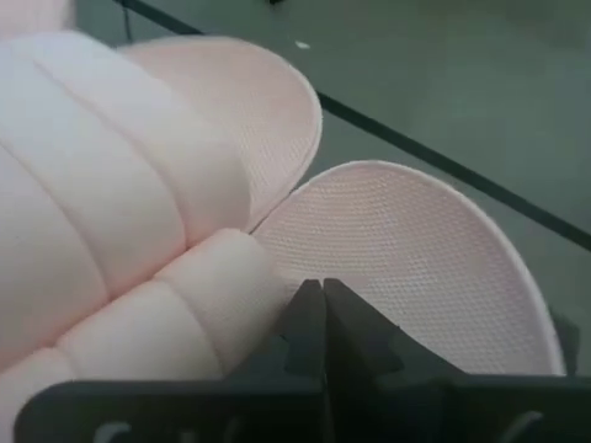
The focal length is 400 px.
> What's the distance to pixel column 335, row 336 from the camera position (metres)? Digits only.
0.083
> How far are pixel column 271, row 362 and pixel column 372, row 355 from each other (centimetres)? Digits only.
1.7
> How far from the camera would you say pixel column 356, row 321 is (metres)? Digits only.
0.079
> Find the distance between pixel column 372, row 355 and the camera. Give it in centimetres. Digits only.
6.5
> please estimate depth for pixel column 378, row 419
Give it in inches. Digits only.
2.4
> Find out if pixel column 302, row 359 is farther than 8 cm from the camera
No
